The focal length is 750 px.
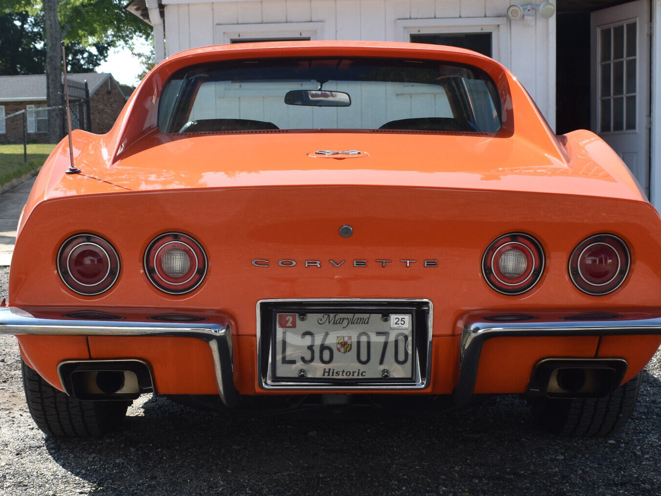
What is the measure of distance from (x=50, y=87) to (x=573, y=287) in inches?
988

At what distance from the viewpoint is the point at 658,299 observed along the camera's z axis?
6.88ft

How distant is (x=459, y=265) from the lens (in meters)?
2.04

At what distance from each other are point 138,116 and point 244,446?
1244mm

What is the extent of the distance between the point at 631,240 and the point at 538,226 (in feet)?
0.88

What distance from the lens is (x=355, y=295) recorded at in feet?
6.67

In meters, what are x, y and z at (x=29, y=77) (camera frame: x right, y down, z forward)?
(-14.84, -8.40, 37.20)

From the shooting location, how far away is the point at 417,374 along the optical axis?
208cm

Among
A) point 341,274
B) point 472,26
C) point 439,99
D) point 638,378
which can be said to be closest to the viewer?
point 341,274

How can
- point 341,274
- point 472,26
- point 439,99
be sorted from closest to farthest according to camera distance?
point 341,274, point 439,99, point 472,26

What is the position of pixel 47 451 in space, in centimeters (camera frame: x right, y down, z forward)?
(-100, 72, 265)

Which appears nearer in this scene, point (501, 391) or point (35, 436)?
point (501, 391)

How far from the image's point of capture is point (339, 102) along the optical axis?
9.55 feet

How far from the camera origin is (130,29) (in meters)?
26.8

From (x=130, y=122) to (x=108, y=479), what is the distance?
1.21m

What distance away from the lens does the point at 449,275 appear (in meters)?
2.04

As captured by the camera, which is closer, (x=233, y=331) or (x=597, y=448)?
(x=233, y=331)

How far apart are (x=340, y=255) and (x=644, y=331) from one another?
862mm

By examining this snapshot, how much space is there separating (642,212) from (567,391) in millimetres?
573

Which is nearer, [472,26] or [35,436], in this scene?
[35,436]

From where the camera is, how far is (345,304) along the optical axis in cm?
205

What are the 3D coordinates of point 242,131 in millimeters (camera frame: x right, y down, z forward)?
(-322, -424, 2735)

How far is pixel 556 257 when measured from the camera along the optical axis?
2.05 m
